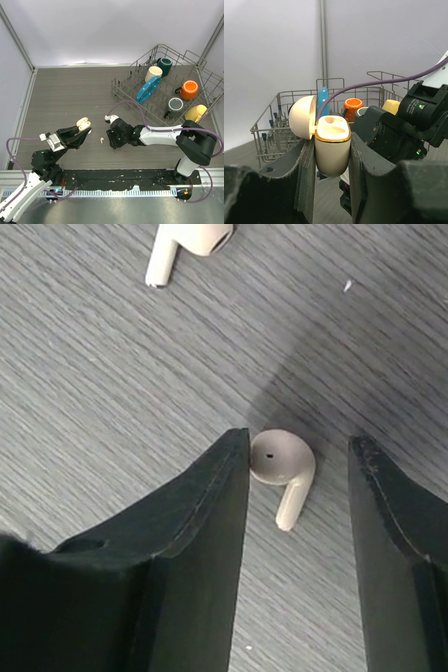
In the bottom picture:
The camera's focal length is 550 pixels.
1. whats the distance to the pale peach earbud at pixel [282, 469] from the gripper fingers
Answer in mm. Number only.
7
